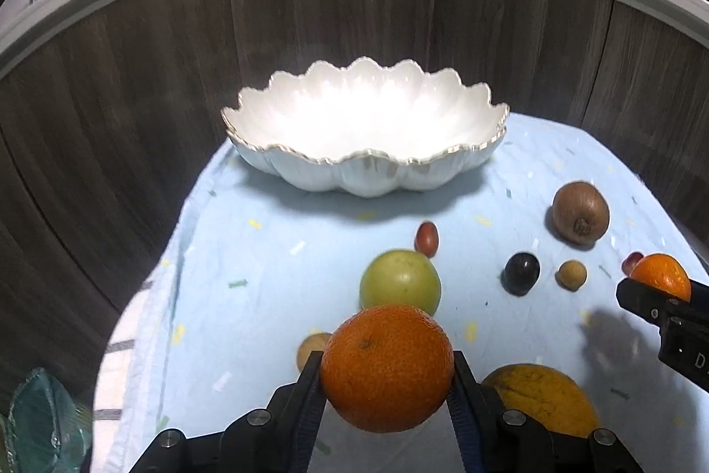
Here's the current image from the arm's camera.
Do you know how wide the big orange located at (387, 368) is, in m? About 0.043 m, judging by the image.
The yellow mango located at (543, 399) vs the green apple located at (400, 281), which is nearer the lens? The yellow mango is closer.
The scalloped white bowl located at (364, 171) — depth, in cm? 20.1 cm from the camera.
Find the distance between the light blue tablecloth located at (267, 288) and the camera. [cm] Its depth is about 20.3 cm.
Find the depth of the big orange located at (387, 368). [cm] Roughly 8.8 cm.
